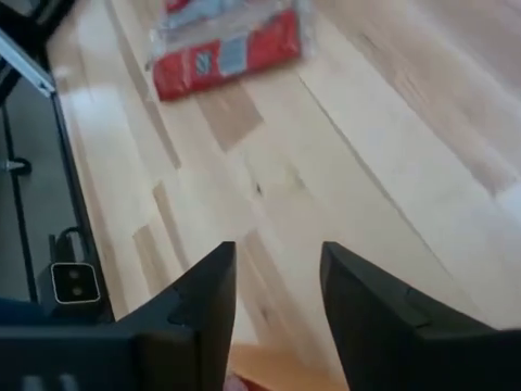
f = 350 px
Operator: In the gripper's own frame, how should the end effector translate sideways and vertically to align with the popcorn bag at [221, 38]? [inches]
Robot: 1.4 in to the left; 3.2 in up
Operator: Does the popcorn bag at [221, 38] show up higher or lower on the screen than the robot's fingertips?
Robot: higher
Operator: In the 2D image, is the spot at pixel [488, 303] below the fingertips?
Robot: yes
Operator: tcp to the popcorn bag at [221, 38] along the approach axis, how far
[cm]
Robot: 27.2 cm
